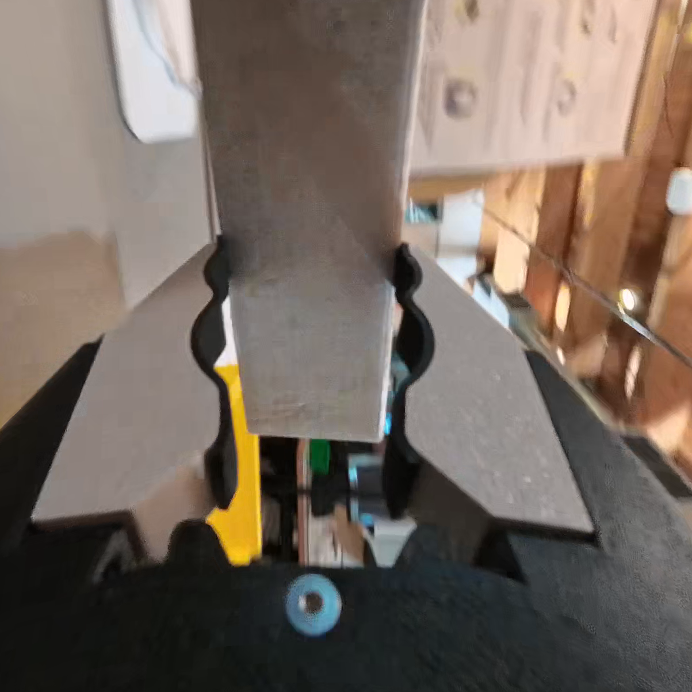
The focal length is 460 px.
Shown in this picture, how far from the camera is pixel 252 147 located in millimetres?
110

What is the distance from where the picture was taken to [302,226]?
0.405 ft

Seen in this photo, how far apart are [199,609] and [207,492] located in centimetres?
2.2

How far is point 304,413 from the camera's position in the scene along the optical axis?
16.6cm

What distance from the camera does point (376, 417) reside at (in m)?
0.17

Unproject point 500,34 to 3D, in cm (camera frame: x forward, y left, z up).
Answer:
(37.7, -13.2, 27.0)

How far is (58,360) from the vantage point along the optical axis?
29.5 cm

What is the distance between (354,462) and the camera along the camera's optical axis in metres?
1.35

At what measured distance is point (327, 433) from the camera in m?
0.17

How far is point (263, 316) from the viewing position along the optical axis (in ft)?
0.47

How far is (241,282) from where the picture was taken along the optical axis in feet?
0.44

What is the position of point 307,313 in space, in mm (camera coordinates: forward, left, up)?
(141, 12, 11)

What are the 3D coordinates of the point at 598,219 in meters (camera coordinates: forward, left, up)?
(4.377, -2.334, 1.212)
